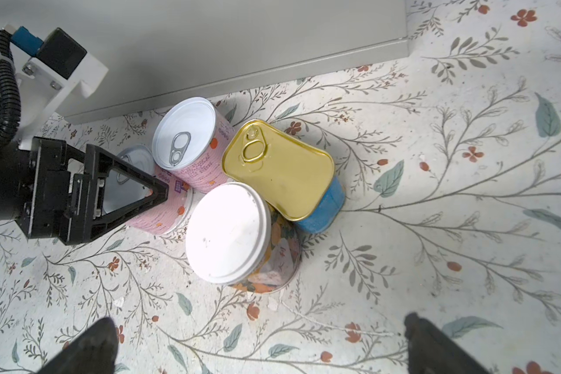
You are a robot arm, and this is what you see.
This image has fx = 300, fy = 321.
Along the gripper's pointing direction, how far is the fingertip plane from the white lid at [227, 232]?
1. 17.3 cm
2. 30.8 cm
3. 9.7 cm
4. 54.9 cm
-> 3. 9.7 cm
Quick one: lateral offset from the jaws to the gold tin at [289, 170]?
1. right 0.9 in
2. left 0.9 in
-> 1. right 0.9 in
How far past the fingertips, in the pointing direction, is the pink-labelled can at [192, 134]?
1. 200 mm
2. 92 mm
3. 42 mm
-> 1. 200 mm
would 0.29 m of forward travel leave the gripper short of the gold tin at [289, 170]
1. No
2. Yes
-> 1. No
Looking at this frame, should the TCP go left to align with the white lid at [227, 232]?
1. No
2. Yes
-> 2. Yes
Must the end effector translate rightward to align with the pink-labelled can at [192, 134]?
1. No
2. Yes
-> 1. No
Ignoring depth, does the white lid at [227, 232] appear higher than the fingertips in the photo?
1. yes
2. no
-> 1. yes
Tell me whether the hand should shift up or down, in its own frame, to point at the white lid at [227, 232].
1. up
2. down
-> 2. down
